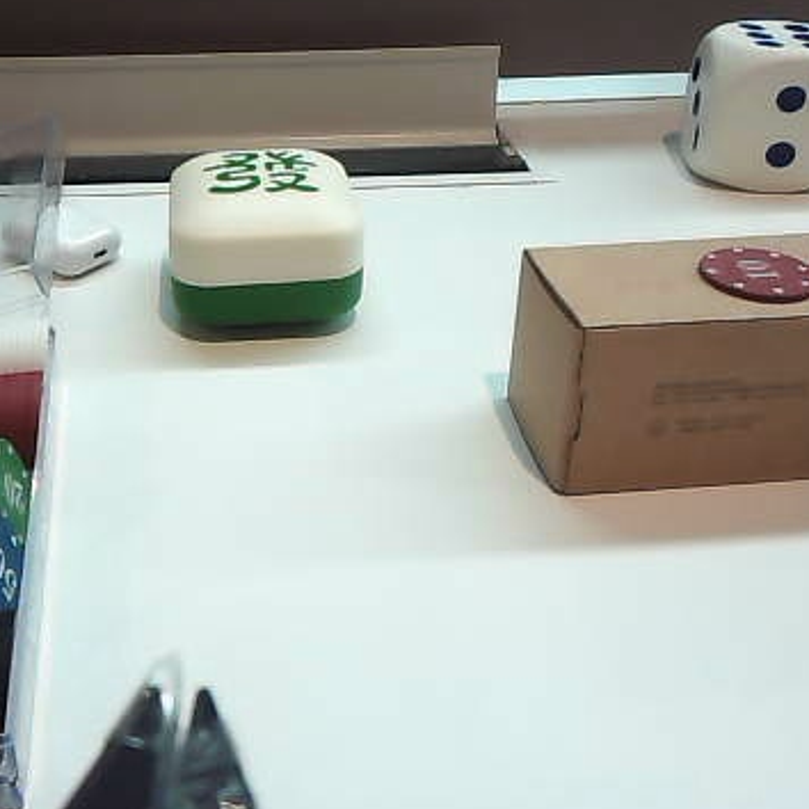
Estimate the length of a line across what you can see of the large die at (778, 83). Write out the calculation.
Actual size ≈ 10.0 cm
Edge pixels: (767, 189), (785, 21)
Size in the image = √((785 - 767)² + (189 - 21)²) = 169 px
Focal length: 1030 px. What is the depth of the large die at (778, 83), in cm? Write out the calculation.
Depth = focal length · actual size / size in the image = 1030 · 10.0 / 169 = 60.9 cm
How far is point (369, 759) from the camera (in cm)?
27.6
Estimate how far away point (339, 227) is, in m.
0.449
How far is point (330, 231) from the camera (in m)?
0.447
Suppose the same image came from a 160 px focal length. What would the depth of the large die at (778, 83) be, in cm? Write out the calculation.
Depth = focal length · actual size / size in the image = 160 · 10.0 / 169 = 9.5 cm
